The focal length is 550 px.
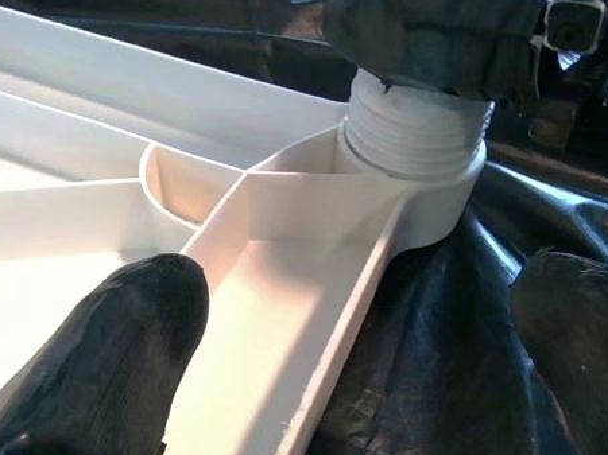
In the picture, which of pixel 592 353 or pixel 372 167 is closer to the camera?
pixel 592 353

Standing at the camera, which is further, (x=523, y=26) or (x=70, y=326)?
(x=523, y=26)

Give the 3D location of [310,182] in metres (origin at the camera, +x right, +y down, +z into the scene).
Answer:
(0.002, -0.013, 0.160)

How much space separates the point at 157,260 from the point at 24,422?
0.041 metres

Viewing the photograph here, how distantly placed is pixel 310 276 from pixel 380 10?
0.079 m

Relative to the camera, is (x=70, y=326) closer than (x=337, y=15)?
Yes

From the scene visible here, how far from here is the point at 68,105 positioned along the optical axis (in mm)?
235

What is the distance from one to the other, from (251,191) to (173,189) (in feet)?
0.084

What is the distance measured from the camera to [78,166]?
0.194 meters

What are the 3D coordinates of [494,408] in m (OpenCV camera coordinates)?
(0.049, 0.047, 0.140)

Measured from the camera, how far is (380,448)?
0.134 meters

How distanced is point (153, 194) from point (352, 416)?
83 millimetres

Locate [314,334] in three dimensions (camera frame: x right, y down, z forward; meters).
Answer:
(0.003, 0.030, 0.153)

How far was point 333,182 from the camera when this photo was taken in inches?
6.30

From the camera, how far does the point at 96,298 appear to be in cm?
7.7

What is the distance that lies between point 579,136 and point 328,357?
0.081 meters

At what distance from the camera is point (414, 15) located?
0.126 metres

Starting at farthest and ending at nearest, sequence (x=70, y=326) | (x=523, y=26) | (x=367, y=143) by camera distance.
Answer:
(x=367, y=143)
(x=523, y=26)
(x=70, y=326)

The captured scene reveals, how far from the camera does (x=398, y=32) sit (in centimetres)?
13.1

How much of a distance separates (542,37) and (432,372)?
9.0 centimetres

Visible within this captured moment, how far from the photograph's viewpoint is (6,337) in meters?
0.154

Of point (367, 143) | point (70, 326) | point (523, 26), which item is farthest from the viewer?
point (367, 143)

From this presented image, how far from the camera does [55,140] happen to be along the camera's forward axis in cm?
19.3
